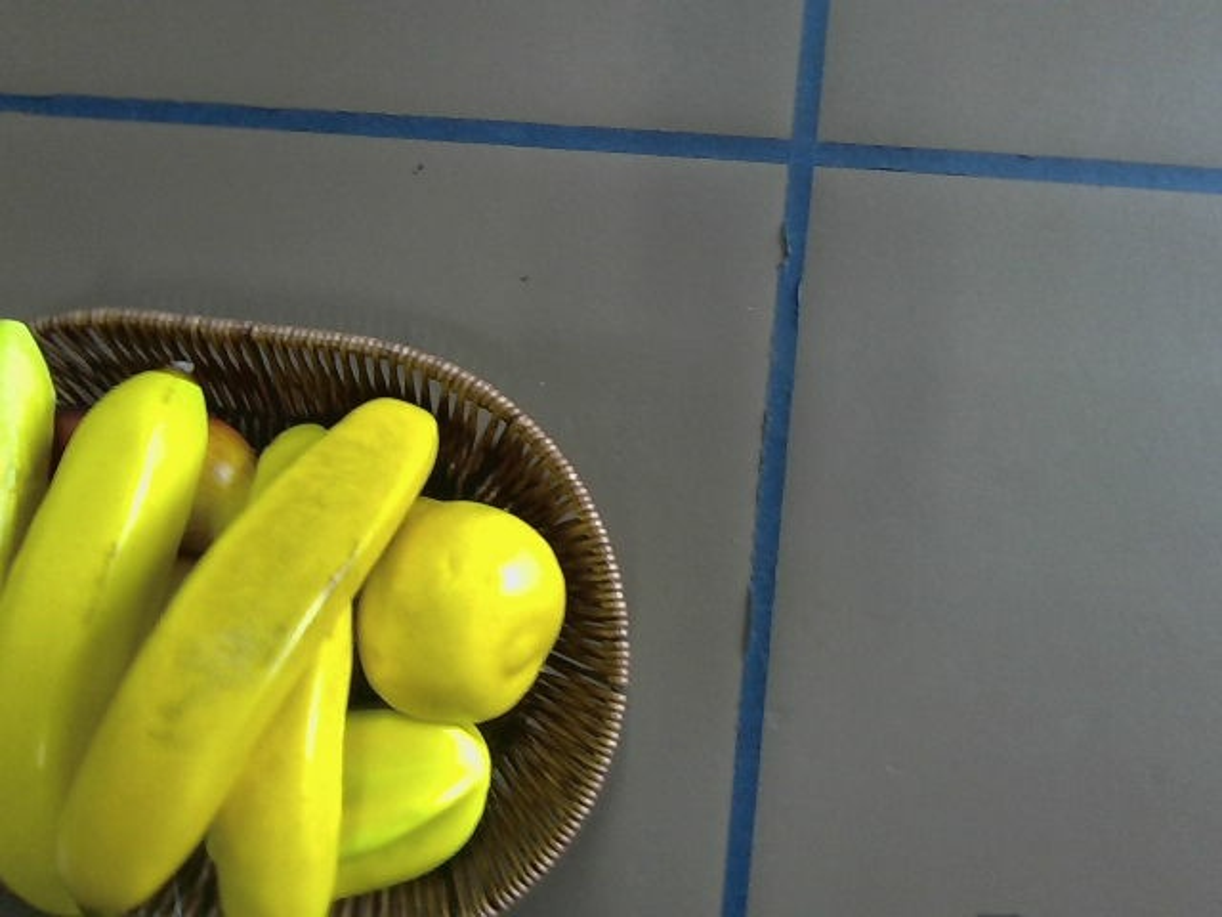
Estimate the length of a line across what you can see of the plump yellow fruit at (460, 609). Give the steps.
Actual size ~ 7.6 cm
Edge pixels: (409, 713), (509, 513)
Size in the image = sqrt((509 - 409)**2 + (713 - 513)**2) = 224 px
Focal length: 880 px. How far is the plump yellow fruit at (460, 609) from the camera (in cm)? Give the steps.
Depth = focal length * actual size / size in the image = 880 * 7.6 / 224 = 29.9 cm
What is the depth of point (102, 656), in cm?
27.0
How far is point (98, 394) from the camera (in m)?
0.36
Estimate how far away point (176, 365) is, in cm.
34.2
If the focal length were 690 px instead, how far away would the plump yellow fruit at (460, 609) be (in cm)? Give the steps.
Depth = focal length * actual size / size in the image = 690 * 7.6 / 224 = 23.4 cm
